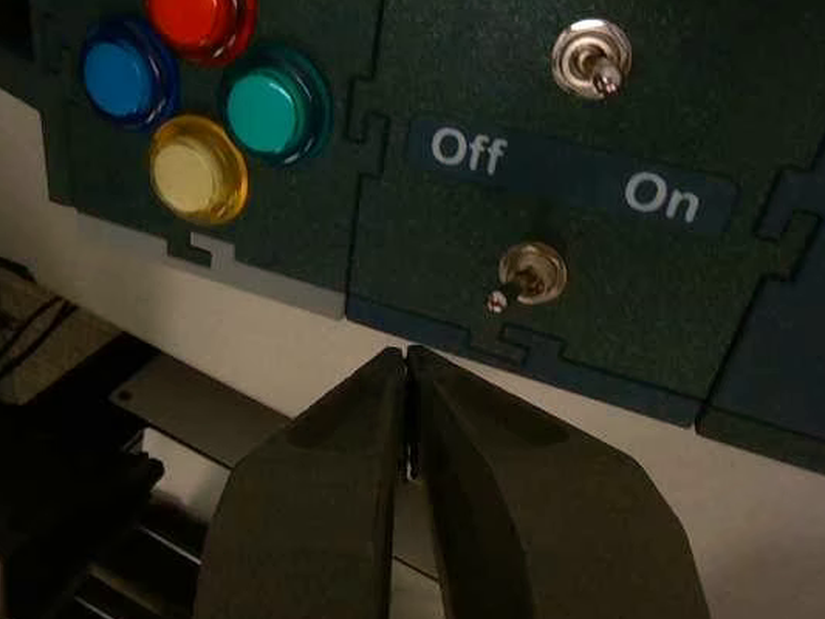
Measured in 3D, the distance from the bottom switch at [531, 277] to the top switch at [596, 59] is 5.4 centimeters.
In camera coordinates, the bottom switch at [531, 277] has a depth of 16.6 centimeters.
The real width of the bottom switch at [531, 277] is roughly 1.8 centimeters.
